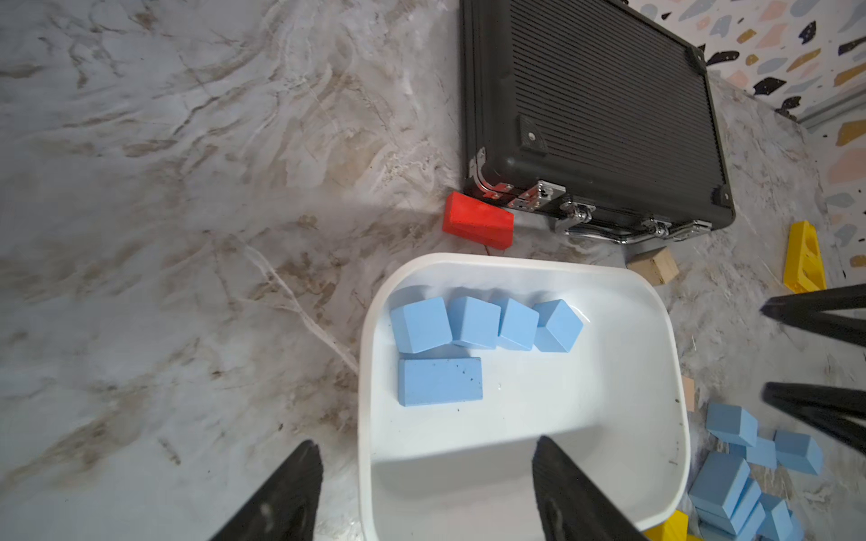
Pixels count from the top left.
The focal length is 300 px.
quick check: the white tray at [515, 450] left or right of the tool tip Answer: Right.
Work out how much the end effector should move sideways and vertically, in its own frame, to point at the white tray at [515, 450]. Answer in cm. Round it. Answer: Right 7 cm / down 13 cm.
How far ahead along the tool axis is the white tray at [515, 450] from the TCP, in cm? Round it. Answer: 9 cm.
